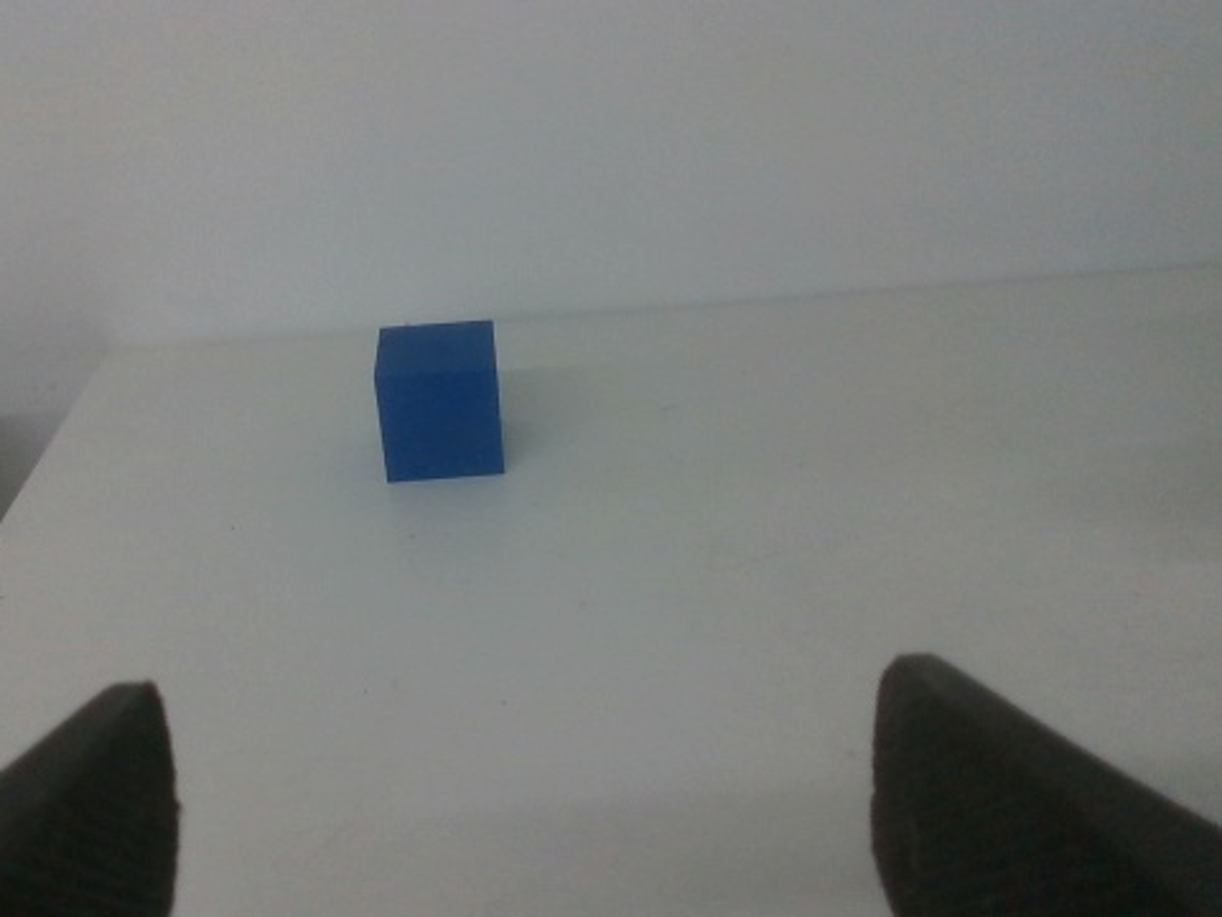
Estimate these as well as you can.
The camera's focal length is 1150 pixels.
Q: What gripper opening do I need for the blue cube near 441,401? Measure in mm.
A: 50
